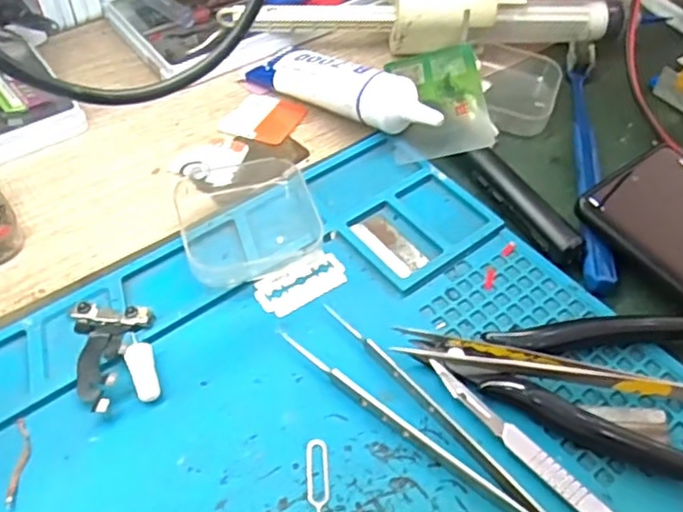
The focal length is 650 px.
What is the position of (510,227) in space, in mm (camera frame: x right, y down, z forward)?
(84, -14, 324)

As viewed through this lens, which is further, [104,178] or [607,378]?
[104,178]

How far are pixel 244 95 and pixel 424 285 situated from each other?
17.2 cm

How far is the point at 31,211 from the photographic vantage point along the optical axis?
0.325 meters

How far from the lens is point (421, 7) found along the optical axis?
1.256ft

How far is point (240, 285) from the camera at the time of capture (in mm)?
293

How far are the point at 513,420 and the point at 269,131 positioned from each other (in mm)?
206

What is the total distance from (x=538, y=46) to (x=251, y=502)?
0.339 meters

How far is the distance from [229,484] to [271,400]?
0.120 ft

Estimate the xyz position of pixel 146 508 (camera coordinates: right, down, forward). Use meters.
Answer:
(-0.070, 0.090, 0.233)

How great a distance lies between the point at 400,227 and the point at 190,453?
14.6 cm

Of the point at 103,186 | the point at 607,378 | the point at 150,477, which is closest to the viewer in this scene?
the point at 150,477

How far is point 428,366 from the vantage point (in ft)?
0.885

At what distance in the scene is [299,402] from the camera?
0.262m

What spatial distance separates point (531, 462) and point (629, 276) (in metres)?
0.113

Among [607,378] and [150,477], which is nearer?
[150,477]

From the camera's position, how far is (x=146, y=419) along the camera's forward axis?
10.04 inches

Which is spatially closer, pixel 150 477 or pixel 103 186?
pixel 150 477

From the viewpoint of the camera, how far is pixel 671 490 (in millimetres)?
245

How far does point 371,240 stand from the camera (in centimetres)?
31.7

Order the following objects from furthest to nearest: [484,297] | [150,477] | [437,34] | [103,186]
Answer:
[437,34] → [103,186] → [484,297] → [150,477]

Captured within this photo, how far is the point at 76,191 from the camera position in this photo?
0.336 metres

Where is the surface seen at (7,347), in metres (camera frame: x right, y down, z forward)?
(-0.138, 0.038, 0.269)
